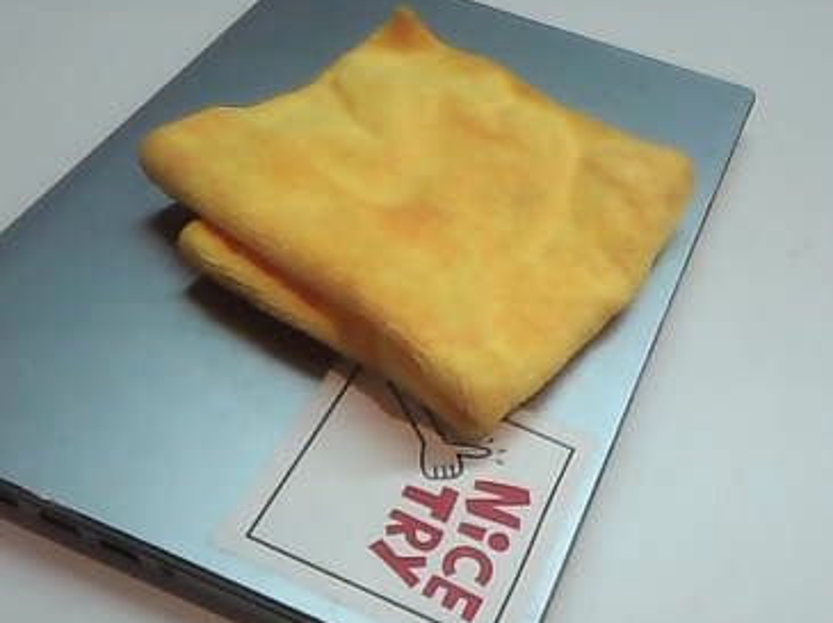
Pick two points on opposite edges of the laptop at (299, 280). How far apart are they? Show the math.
Actual size ≈ 22.8 cm
Opposite edges: (60, 182), (627, 414)
Size in the image = √((627 - 60)² + (414 - 182)²) = 613 px
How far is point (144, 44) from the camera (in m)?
0.496
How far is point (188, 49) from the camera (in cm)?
49.6
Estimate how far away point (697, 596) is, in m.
0.326
